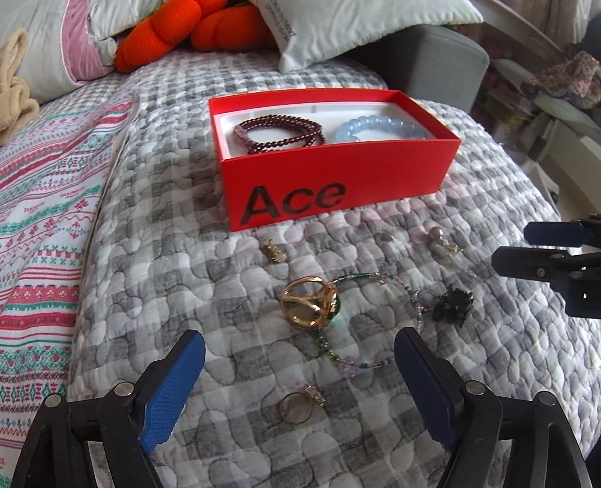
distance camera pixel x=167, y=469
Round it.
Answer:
9 cm.
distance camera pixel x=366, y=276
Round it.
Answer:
17 cm.
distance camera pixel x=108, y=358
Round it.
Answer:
12 cm.
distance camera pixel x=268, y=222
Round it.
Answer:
19 cm.
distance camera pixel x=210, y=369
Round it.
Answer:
13 cm.
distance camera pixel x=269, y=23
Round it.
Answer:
40 cm.
